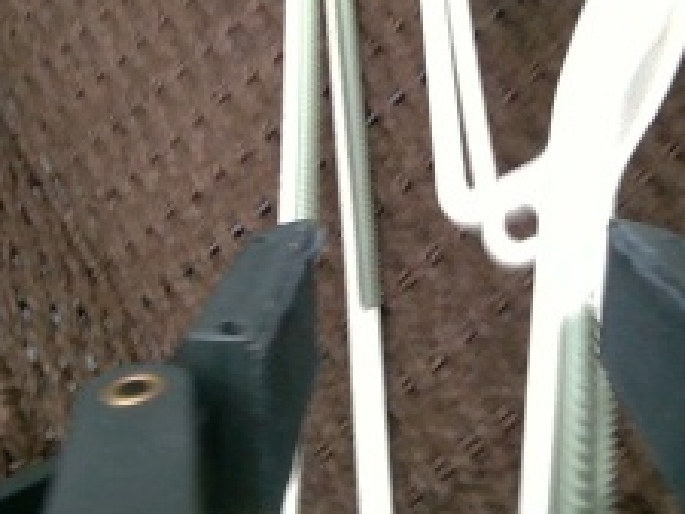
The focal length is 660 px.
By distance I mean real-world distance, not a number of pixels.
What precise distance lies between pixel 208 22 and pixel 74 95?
65 mm

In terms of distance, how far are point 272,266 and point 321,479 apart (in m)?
0.141

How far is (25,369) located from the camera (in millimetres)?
188

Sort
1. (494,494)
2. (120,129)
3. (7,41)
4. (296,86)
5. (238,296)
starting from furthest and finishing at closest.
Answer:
1. (7,41)
2. (120,129)
3. (296,86)
4. (494,494)
5. (238,296)

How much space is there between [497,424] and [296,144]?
11.5cm

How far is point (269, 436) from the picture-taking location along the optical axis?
7.5cm

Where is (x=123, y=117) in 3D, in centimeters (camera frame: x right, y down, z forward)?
(-8.8, -5.7, 27.1)

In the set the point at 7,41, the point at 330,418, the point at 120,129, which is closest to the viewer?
the point at 330,418

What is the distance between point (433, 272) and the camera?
216mm

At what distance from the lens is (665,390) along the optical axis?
7.7 cm

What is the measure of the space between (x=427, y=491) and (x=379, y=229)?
0.279 ft

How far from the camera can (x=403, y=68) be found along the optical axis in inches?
9.36

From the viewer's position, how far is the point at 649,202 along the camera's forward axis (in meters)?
0.198

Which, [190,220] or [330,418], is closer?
[330,418]

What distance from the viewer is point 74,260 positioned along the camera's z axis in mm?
252

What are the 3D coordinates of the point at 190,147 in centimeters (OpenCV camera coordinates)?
(-5.8, -4.2, 25.7)

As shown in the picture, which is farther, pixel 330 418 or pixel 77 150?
pixel 77 150

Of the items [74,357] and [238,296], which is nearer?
[238,296]

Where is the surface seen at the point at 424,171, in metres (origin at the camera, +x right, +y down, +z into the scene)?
(0.029, -0.029, 0.225)

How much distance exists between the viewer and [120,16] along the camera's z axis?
0.285 meters

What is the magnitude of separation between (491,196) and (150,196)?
0.427 feet

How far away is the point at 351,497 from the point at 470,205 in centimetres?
10.0

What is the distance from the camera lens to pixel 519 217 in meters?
0.209
